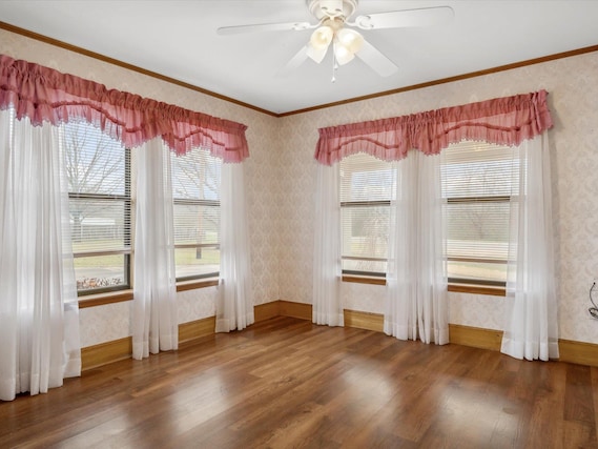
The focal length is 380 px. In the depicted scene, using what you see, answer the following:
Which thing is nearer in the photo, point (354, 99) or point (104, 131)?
point (104, 131)

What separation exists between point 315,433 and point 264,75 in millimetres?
3200

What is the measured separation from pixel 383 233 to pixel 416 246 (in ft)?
1.63

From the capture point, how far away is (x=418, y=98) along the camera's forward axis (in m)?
4.13

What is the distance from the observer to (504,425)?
2.30 metres

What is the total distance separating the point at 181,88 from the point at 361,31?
2.05 meters

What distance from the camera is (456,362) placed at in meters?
3.38

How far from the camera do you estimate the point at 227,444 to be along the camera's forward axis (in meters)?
2.16

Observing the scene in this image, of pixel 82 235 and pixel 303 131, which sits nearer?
pixel 82 235

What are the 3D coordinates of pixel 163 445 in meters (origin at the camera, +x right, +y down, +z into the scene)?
(-0.75, 1.23, 2.16)

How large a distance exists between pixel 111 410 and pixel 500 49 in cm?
409

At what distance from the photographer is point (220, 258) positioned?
448 cm

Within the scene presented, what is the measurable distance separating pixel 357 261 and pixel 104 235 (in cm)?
274

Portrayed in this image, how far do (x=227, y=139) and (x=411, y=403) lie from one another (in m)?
3.29

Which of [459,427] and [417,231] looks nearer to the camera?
[459,427]

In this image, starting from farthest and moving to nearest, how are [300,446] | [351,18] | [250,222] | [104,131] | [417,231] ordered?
[250,222] → [417,231] → [104,131] → [351,18] → [300,446]

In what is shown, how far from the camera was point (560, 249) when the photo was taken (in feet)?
11.0

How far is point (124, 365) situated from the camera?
11.2 ft

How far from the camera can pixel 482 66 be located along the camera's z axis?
3.61 meters

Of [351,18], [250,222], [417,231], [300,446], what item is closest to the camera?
[300,446]

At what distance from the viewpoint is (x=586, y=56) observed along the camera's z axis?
324cm

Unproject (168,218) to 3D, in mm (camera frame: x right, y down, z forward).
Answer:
(-1280, -63, 3838)

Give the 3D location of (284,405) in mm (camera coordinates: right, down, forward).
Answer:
(-97, 1225, 2611)
